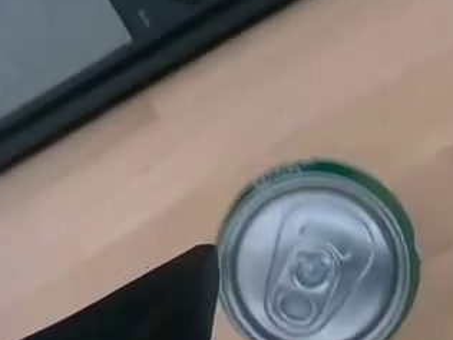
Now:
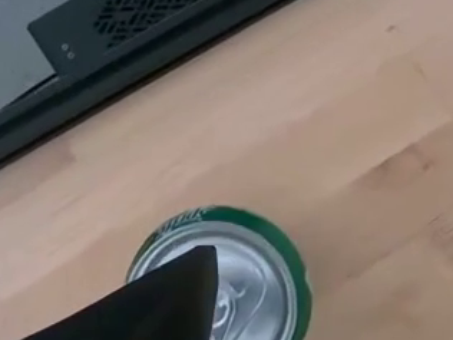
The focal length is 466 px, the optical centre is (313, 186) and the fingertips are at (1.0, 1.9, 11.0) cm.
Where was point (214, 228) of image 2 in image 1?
[319, 183]
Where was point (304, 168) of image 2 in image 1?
[398, 131]
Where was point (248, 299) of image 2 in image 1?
[354, 262]
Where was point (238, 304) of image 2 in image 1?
[343, 267]
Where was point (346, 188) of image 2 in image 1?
[442, 154]
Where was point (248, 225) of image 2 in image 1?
[357, 180]
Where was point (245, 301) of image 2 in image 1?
[351, 265]
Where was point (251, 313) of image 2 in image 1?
[357, 278]
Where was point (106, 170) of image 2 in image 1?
[190, 128]
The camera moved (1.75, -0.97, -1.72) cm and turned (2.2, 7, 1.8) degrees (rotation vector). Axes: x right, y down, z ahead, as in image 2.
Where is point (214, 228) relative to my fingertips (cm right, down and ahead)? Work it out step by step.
Same point in image 1: (319, 183)
Lens distortion: small
With the camera's turn undone = (319, 183) rotated by (-2.2, -7, -1.8) degrees = (262, 202)
Parallax in x = 262 - 214 = 48 px
Pixels from centre = 262 - 313 = -51 px
Depth = (focal length * move right - pixels from centre * move ahead) / parallax = (466 * 1.75 - (-51) * (-1.72)) / 48 = (815.5 - 87.72) / 48 = 727.78 / 48 = 15.2 cm
Right of the camera = (x - centre x) * depth / focal length = (214 - 313) * 15.2 / 466 = -3.2 cm
Down from the camera = (y - centre y) * depth / focal length = (228 - 186) * 15.2 / 466 = 1.4 cm
From the fingertips = (right, down, depth) - fingertips = (-3.2, 1.4, 15.2) - (1.0, 1.9, 11.0) = (-4.2, -0.5, 4.2) cm
Is that point where the fingertips would close? no
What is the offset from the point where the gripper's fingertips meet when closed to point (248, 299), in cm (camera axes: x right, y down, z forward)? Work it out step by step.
Same point in image 1: (354, 262)
Lens distortion: small
With the camera's turn undone = (354, 262) rotated by (-2.2, -7, -1.8) degrees = (300, 280)
Parallax in x = 300 - 248 = 52 px
Pixels from centre = 300 - 313 = -13 px
Depth = (focal length * move right - pixels from centre * move ahead) / parallax = (466 * 1.75 - (-13) * (-1.72)) / 52 = (815.5 - 22.36) / 52 = 793.14 / 52 = 15.3 cm
Right of the camera = (x - centre x) * depth / focal length = (248 - 313) * 15.3 / 466 = -2.1 cm
Down from the camera = (y - centre y) * depth / focal length = (299 - 186) * 15.3 / 466 = 3.7 cm
From the fingertips = (right, down, depth) - fingertips = (-2.1, 3.7, 15.3) - (1.0, 1.9, 11.0) = (-3.1, 1.8, 4.3) cm
Is that point where the fingertips would close? no
